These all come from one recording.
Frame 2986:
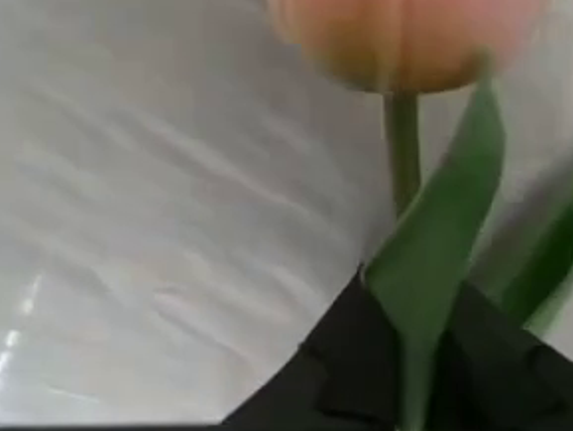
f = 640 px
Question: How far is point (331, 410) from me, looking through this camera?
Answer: 0.061 metres

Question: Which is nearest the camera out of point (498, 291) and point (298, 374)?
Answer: point (298, 374)

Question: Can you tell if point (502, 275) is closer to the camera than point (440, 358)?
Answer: no

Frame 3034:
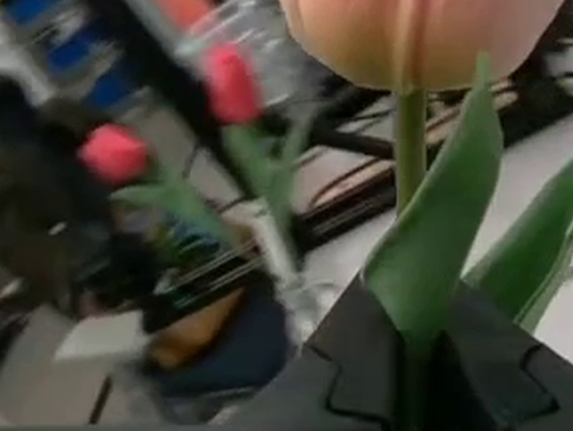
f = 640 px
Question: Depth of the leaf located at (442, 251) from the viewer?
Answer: 0.085 metres

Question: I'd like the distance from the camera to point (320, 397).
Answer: 0.063 metres

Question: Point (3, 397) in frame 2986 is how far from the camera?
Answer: 0.117 metres

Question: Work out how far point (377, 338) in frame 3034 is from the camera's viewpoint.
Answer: 0.076 metres

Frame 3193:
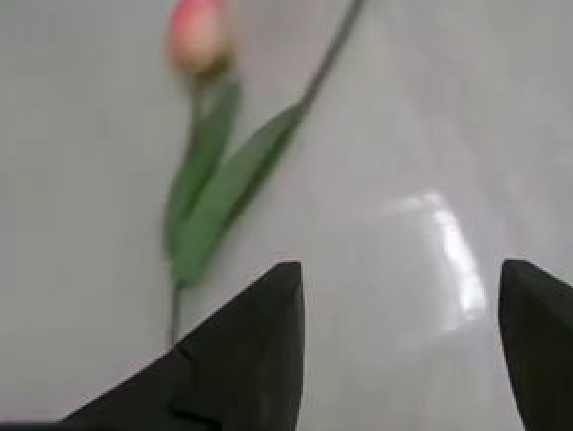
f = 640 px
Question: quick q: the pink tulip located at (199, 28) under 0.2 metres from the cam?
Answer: no

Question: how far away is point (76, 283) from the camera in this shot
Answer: 0.309 metres

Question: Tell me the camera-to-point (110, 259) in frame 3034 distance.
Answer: 0.863 metres

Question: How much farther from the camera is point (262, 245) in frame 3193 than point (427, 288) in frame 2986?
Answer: 0.214 metres

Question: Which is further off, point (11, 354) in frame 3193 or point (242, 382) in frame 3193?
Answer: point (11, 354) in frame 3193

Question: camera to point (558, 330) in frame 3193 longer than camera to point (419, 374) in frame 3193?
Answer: no

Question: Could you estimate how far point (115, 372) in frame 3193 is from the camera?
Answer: 0.294 metres

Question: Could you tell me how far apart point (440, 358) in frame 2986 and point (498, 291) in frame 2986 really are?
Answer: 0.038 metres

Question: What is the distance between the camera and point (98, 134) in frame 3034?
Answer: 0.552 metres

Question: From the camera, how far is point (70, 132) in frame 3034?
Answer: 0.880 metres

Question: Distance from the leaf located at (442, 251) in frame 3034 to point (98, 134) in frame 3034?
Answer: 0.505 metres

